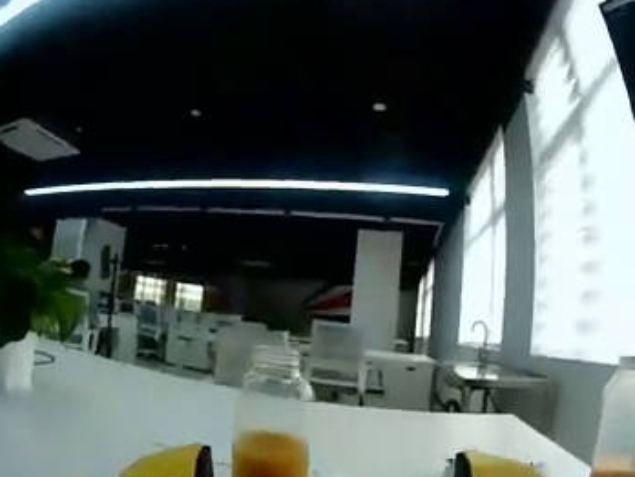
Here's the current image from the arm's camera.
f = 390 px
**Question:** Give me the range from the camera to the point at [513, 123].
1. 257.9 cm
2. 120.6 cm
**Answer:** 1. 257.9 cm

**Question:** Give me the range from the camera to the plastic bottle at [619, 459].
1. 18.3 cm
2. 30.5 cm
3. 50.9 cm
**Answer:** 2. 30.5 cm

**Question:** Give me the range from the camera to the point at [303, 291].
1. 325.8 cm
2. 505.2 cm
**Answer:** 2. 505.2 cm

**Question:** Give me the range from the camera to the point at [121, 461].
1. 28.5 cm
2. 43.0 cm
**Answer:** 2. 43.0 cm

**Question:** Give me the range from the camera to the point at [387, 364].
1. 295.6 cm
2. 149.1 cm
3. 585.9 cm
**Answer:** 1. 295.6 cm

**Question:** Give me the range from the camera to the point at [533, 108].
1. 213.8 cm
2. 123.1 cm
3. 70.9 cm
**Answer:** 1. 213.8 cm

